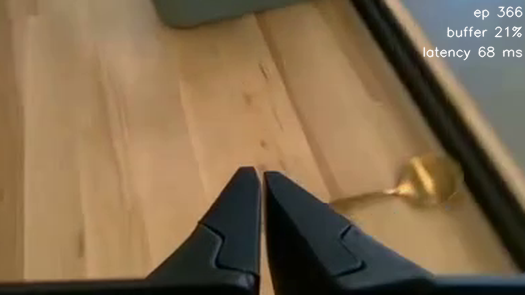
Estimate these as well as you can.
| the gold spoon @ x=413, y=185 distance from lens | 332 mm |
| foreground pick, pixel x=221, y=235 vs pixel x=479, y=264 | Pixel x=221, y=235 |
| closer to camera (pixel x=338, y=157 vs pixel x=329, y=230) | Pixel x=329, y=230 |
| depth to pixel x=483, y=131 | 345 mm |
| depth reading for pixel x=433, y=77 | 368 mm |
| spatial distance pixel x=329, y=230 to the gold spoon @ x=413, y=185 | 276 mm |
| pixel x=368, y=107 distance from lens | 371 mm |
